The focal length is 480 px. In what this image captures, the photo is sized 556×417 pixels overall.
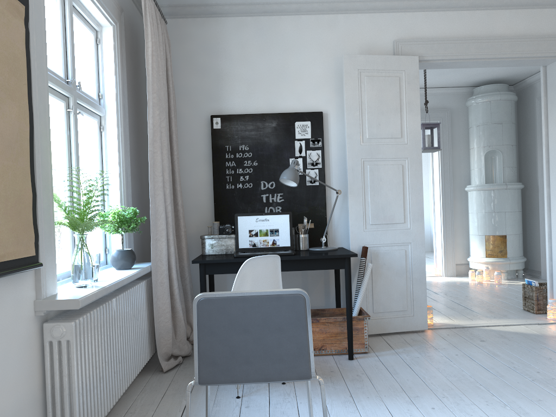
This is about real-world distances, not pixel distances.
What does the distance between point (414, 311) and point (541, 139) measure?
12.9 ft

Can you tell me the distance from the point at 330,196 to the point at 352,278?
2.37 feet

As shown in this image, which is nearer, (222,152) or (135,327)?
(135,327)

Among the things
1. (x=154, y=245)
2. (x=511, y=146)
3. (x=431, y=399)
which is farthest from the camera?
(x=511, y=146)

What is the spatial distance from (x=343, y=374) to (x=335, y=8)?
2.94 m

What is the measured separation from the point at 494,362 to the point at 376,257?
119cm

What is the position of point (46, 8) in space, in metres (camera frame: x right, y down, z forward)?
(-1.19, -1.07, 2.48)

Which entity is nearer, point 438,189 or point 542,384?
point 542,384

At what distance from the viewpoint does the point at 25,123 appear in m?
1.87

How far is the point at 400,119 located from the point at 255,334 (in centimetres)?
284

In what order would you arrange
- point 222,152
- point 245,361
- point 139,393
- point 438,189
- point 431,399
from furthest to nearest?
point 438,189, point 222,152, point 139,393, point 431,399, point 245,361

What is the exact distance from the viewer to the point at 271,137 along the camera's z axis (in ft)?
13.3

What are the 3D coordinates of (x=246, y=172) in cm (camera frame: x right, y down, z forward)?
(-27, -38, 406)

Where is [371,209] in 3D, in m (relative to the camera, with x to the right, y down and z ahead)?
(0.78, -0.06, 4.01)

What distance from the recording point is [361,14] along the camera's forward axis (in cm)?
413

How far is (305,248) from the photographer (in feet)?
12.6

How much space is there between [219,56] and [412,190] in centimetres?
200

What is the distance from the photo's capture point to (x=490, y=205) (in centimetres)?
667

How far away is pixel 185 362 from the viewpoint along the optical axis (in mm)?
3508

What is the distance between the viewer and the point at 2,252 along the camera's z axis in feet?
5.54

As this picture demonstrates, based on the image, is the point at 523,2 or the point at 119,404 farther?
the point at 523,2

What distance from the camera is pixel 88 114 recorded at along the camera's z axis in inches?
116

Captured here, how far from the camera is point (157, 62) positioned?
3.42 metres
